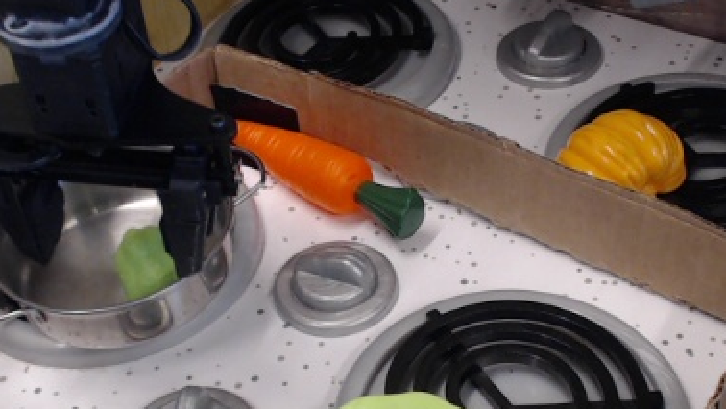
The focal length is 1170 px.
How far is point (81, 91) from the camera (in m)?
0.368
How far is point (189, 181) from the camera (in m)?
0.393
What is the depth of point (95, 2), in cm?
35.4
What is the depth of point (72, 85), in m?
0.367
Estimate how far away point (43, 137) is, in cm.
38.6
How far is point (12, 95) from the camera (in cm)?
39.8
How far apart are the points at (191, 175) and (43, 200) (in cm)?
7.0
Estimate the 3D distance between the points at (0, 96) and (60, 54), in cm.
6.1
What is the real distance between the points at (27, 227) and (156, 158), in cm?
5.6
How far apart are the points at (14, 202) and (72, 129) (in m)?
0.044
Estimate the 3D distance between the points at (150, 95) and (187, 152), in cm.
2.4
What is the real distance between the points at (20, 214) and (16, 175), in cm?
1.6
